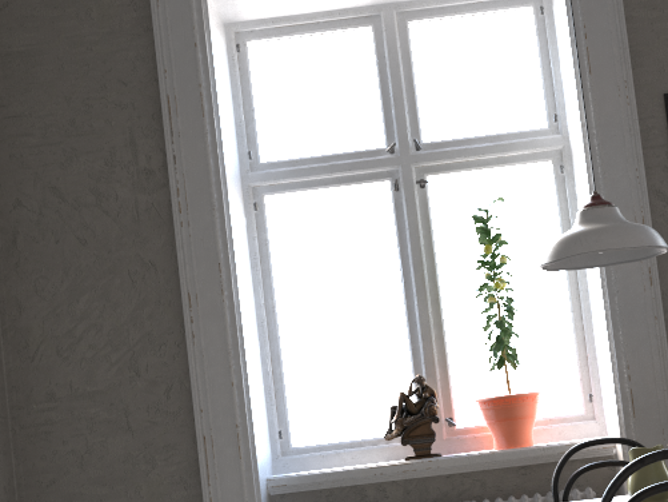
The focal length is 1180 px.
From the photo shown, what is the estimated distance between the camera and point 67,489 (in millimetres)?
4417

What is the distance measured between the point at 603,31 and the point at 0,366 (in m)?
2.57

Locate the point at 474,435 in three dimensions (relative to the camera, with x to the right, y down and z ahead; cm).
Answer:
(56, 74, 467)

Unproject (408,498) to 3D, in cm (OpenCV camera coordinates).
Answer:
(29, 96, 450)

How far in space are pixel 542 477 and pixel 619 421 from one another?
1.34 ft

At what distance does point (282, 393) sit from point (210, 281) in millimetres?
624

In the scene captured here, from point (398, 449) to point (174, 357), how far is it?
3.18 feet

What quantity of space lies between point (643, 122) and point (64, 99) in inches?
86.1

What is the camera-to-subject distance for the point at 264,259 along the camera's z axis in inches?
192

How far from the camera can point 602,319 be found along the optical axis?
440 cm

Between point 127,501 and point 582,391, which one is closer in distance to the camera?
point 127,501

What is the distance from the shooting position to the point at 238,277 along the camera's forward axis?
14.7 ft

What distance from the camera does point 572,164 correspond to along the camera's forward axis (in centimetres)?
477

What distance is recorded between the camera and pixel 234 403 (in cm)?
437

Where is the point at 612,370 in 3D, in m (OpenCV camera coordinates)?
(1.03, 0.44, 4.29)

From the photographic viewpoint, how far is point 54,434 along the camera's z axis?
4.45 metres

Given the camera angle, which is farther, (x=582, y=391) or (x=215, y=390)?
(x=582, y=391)

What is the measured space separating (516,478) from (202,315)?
1352 millimetres

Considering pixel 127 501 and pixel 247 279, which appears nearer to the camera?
pixel 127 501

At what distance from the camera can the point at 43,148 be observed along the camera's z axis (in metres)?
4.61

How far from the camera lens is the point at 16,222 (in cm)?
458
